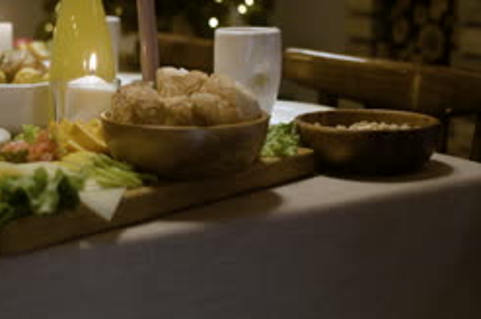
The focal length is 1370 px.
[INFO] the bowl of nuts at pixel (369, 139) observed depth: 1.68 metres.
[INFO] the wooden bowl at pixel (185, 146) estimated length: 0.17 metres.
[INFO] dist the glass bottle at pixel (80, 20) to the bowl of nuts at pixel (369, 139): 0.48 metres.
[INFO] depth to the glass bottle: 1.95 metres.
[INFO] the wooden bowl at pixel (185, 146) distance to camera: 1.55 metres.
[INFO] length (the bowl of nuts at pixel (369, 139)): 0.17 metres.
